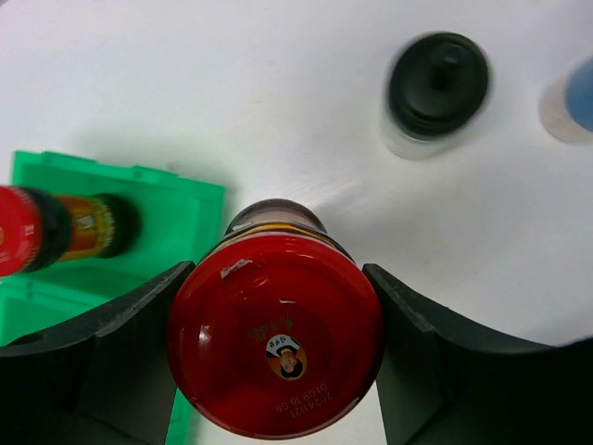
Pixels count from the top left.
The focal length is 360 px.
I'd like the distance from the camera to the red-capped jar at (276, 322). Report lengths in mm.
Roughly 101 millimeters from the viewpoint.
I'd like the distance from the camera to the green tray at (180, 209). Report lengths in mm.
Roughly 366 millimeters from the viewpoint.
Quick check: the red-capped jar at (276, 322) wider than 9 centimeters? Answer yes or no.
No
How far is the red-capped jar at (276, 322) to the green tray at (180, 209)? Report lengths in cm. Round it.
Roughly 29 centimeters.
